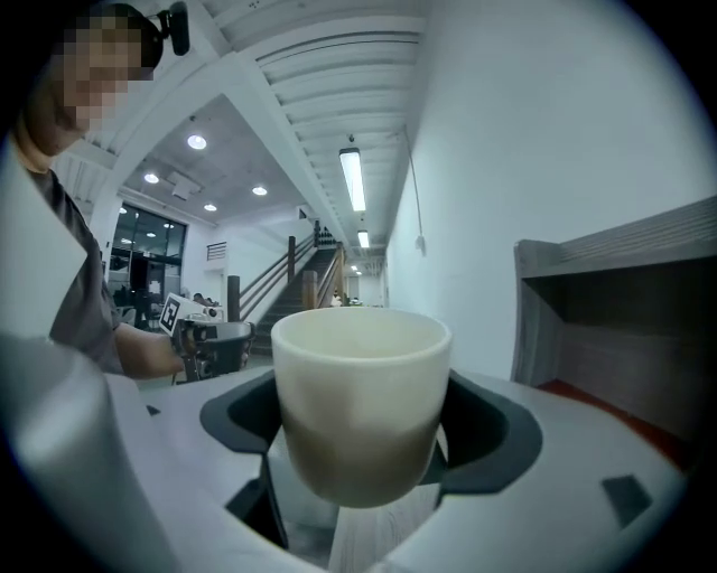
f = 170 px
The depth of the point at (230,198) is 5.64 meters.
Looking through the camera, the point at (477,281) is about 0.55 meters away.
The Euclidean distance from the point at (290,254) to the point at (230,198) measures 4.92 meters.
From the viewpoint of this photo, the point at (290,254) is 4.25 meters away.
